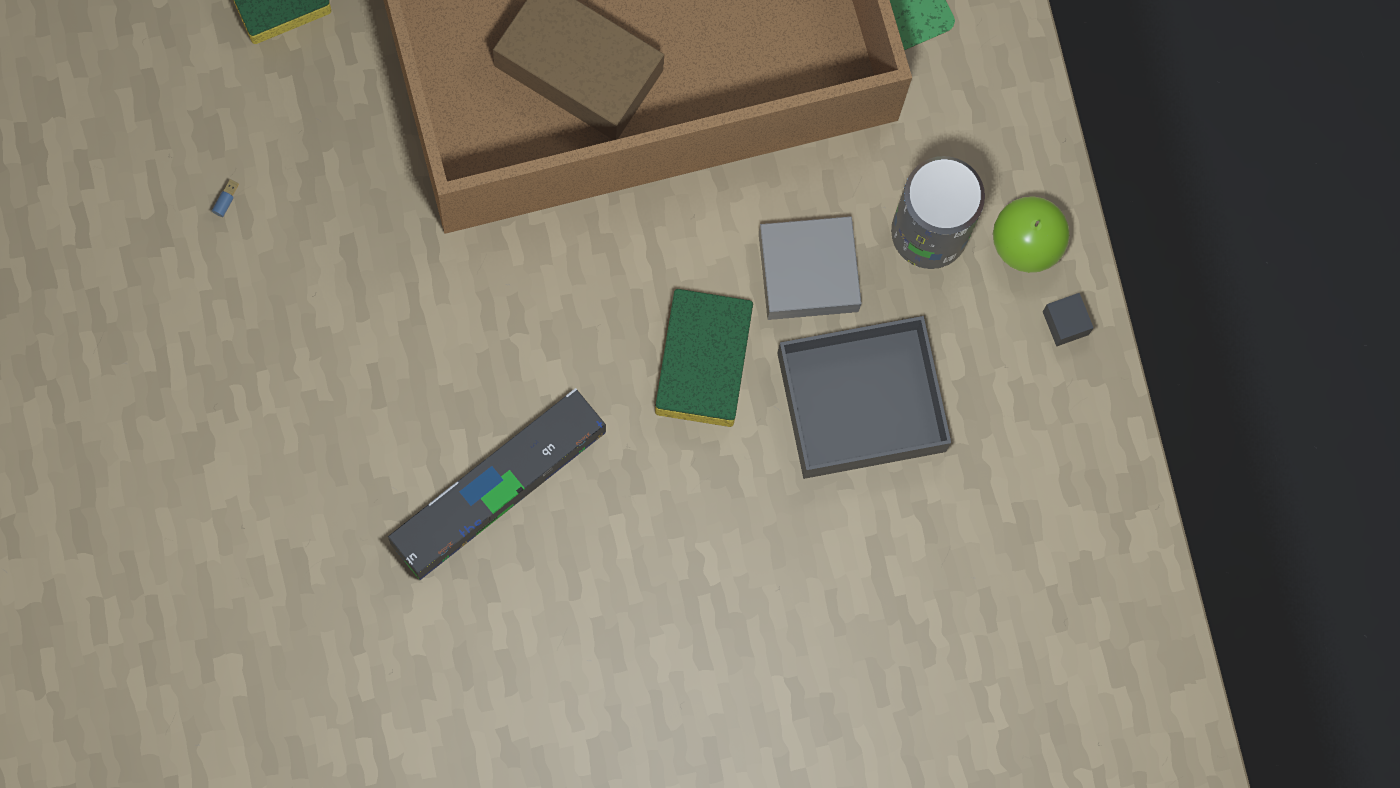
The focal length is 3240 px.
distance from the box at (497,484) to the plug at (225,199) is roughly 0.3 m
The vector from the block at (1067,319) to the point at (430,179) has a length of 0.6 m.
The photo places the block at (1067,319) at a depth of 2.7 m.
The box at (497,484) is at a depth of 2.7 m.
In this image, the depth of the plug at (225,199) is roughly 2.7 m.
